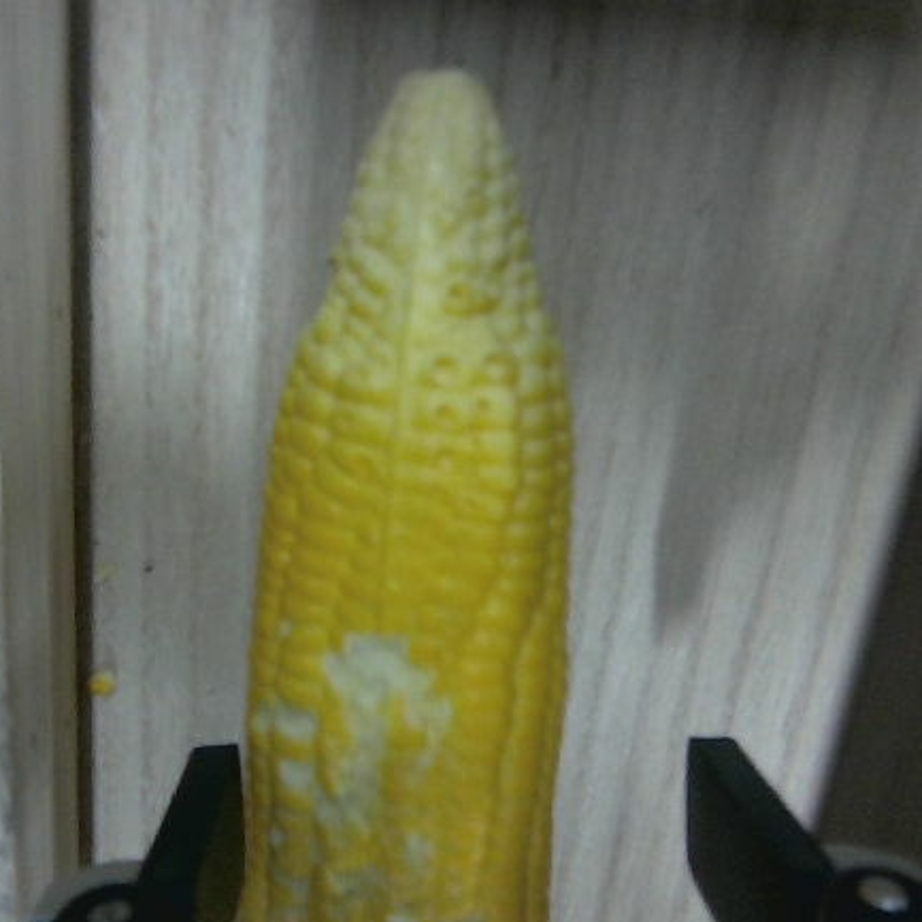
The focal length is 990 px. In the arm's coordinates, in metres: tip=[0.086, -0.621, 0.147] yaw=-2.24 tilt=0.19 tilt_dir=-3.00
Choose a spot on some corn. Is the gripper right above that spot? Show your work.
Corn: pixel (407, 669)
Spot straight below the gripper: (459, 784)
Offset right in the image: about -0.013 m
Offset up in the image: about 0.038 m
Image right, in the arm's axes = (cos(yaw), sin(yaw)) = (cos(-2.24), sin(-2.24)) = (-0.620, -0.784)
Image up, in the arm's axes = (-sin(yaw), cos(yaw)) = (0.784, -0.620)
Move = offset right * image right + offset up * image up = -0.013 * (-0.620, -0.784) + 0.038 * (0.784, -0.620) = (0.038, -0.013) m
Goal = tip + move = (0.086, -0.621) + (0.038, -0.013) = (0.124, -0.634) m
Distance to move = sqrt(0.038^2 + (-0.013)^2) = 0.040 m
Lined up (within 0.02 m)? 0.040 >= 0.02, so no
